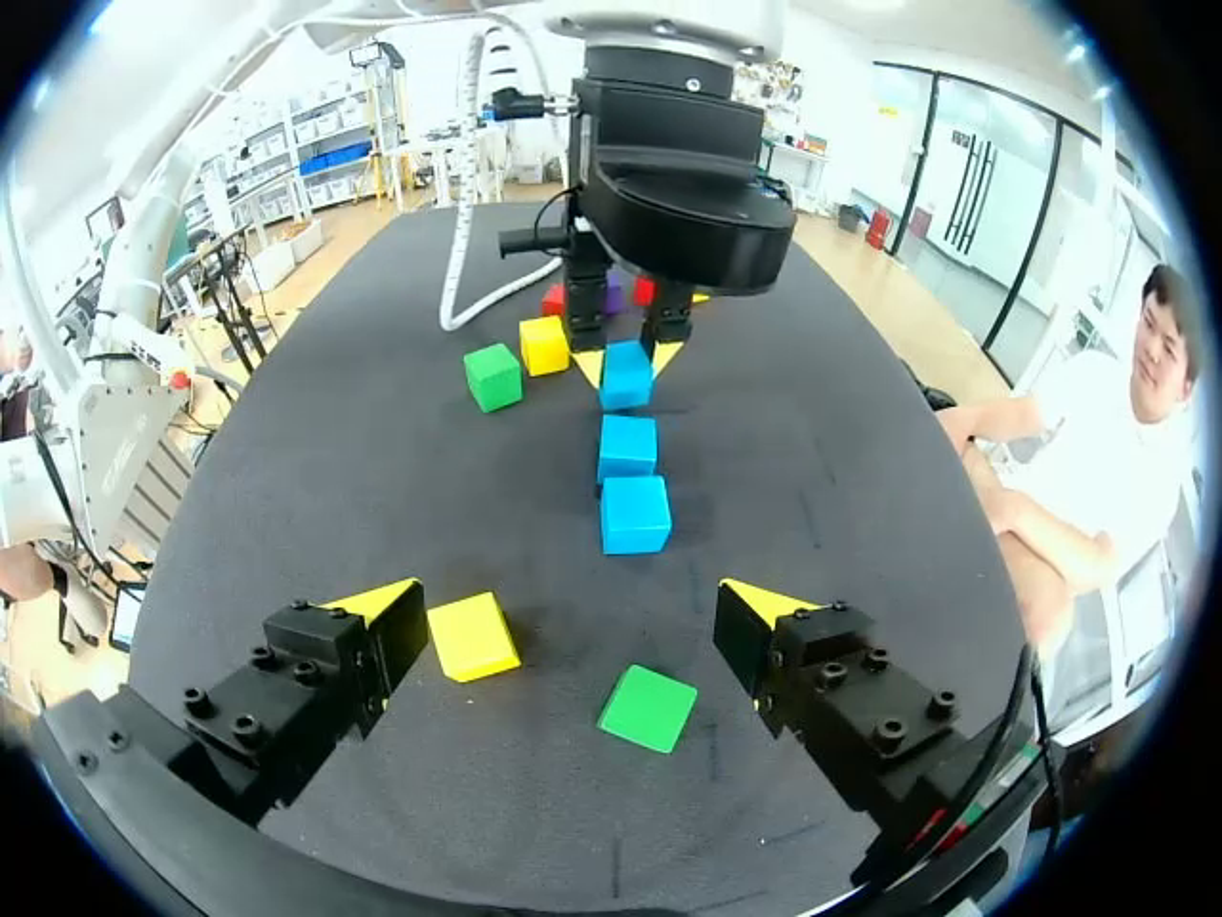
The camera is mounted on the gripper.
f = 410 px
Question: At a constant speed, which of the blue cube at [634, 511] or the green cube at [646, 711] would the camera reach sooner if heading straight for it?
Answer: the green cube

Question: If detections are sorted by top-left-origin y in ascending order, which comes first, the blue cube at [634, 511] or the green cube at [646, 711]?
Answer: the blue cube

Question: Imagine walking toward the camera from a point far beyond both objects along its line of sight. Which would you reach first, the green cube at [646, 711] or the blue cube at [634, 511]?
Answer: the blue cube

